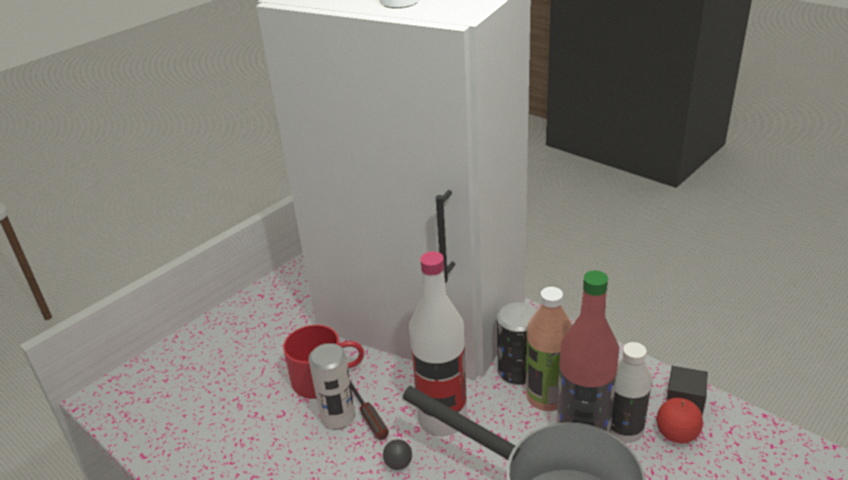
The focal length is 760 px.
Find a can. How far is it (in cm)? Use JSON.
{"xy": [332, 386], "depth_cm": 109.9}
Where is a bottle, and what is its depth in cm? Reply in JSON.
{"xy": [631, 394], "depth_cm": 104.6}
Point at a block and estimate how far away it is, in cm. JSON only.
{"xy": [688, 385], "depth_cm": 111.6}
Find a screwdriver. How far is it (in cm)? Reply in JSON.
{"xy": [371, 417], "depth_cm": 114.5}
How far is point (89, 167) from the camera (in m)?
3.632
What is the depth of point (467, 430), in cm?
100.8
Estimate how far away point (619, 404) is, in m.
1.066
